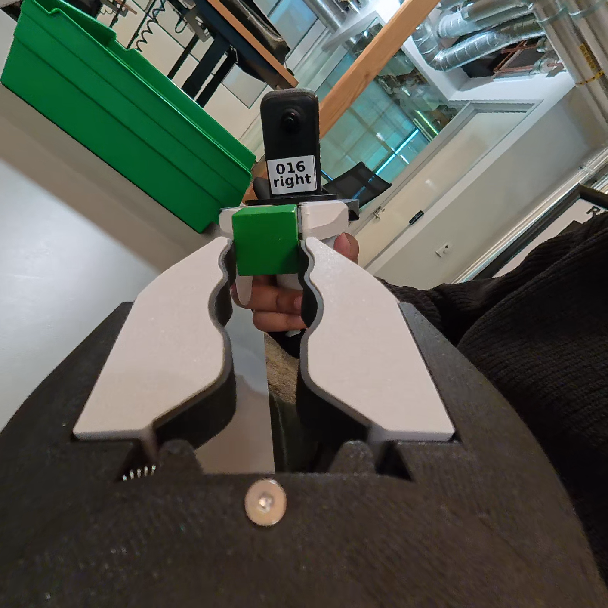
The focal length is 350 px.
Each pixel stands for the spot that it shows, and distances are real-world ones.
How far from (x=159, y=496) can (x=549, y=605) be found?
0.050m

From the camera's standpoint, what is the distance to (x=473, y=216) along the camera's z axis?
3.084 metres

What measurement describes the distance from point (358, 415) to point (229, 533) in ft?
0.097

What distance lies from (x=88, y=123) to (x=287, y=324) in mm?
319

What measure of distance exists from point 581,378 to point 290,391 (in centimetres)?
23.3

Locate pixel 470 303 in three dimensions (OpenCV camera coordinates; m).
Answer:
(0.185, -0.005, 0.413)

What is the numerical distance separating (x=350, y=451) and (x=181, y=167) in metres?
0.388

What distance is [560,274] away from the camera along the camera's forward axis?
0.335 metres

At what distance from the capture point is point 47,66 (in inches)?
12.11

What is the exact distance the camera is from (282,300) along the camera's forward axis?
0.245 metres

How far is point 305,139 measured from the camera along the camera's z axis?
0.259 metres

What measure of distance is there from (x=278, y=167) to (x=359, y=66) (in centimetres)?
284.5

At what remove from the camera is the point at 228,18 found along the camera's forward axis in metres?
1.297

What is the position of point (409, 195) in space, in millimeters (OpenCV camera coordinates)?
(1141, -1223, 3820)

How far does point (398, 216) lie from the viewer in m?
3.743

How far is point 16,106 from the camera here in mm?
308

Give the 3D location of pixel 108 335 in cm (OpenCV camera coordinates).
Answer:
(-4.7, 0.7, 8.1)

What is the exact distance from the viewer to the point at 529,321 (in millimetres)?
332
